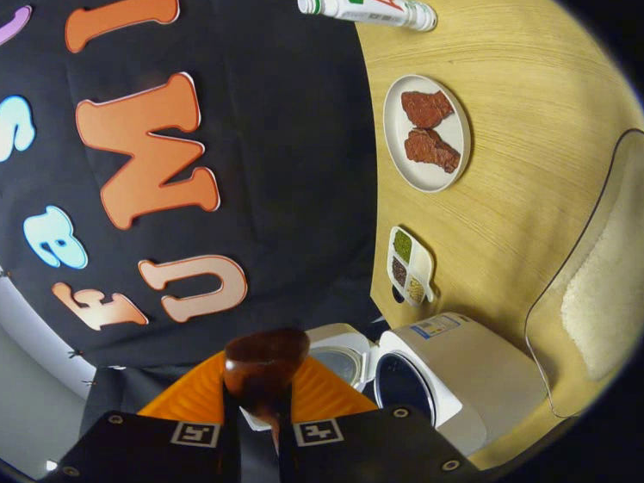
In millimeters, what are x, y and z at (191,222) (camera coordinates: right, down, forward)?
(-349, -56, 683)

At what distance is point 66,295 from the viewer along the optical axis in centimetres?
67.7

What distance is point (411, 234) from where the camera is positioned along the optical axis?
60.3cm

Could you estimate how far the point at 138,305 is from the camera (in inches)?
31.08

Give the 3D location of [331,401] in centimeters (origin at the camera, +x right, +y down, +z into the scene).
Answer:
(0.8, 7.1, 9.2)

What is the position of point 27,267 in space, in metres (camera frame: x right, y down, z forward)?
(-1.021, 0.136, 0.550)

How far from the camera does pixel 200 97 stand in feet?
1.62

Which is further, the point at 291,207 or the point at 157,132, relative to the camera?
the point at 291,207

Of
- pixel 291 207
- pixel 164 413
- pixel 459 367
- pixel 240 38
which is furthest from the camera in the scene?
pixel 291 207

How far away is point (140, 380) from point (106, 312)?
1.904 ft

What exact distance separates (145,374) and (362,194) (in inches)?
53.89

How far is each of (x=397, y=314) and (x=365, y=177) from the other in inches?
18.14

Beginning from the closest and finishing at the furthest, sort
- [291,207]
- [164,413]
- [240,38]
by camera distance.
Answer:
[164,413] < [240,38] < [291,207]

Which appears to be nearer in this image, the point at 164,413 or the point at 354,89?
the point at 164,413

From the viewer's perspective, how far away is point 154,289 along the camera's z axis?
0.78 meters

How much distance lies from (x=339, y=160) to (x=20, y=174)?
93.8cm

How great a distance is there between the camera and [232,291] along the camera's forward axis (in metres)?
0.88

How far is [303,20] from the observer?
1.431ft

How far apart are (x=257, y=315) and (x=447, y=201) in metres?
0.81

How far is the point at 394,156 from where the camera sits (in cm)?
50.6

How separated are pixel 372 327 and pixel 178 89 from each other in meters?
1.25

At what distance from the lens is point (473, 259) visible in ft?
1.36
